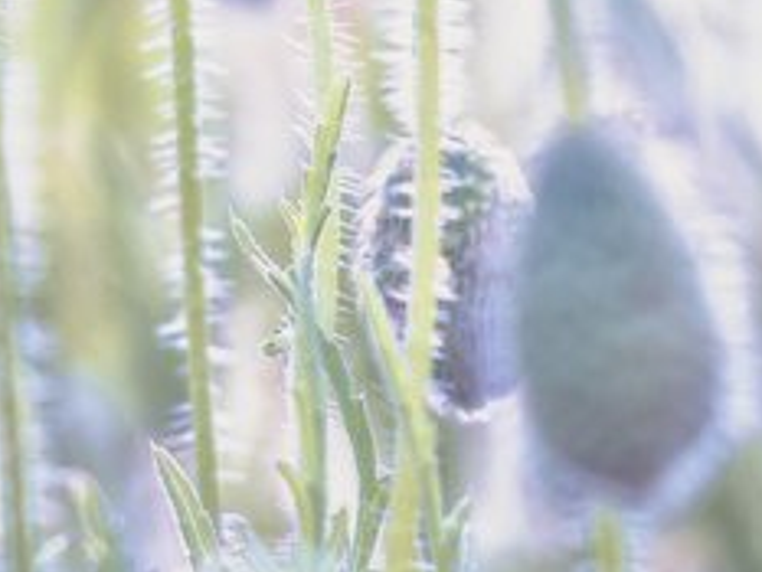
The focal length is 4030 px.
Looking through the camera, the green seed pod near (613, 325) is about 8.9 inches away.
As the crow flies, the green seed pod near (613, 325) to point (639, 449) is 0.3 inches.
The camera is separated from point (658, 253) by 8.9 inches.
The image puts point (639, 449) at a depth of 8.8 inches.
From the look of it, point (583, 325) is 8.9 inches from the camera.
